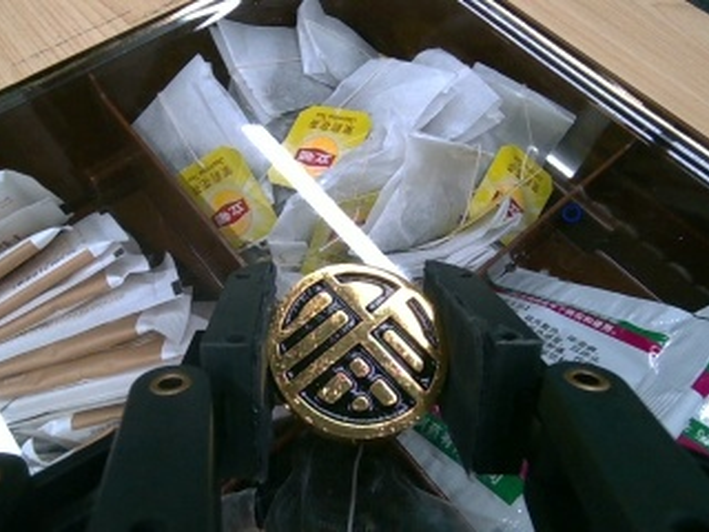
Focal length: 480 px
If I'm looking through this camera, how far away is the point at (468, 198)?
(A) 7.7cm
(B) 15.8cm
(C) 32.4cm
(D) 66.4cm
(B)
From this vantage point, how far off is the point at (247, 105)?
(A) 33.7cm
(B) 16.3cm
(C) 7.9cm
(D) 69.5cm
(B)
Tell me if the point at (178, 109) is nearer to the camera than 8cm.
(A) No
(B) Yes
(A)
Checking: how far is the point at (430, 58) from my camera right now?
(A) 10.3cm
(B) 17.5cm
(C) 29.7cm
(D) 6.1cm
(B)
How much distance separates the camera from the point at (105, 240)?
(A) 8.4cm
(B) 14.0cm
(B)
Not the pixel distance, the real one: how far is the point at (105, 240) from the point at (247, 105)?
(A) 6.6cm
(B) 3.7cm
(A)
The point at (430, 58) is how far from the point at (368, 324)?
(A) 6.9cm
(B) 12.3cm
(C) 3.9cm
(D) 2.2cm
(B)
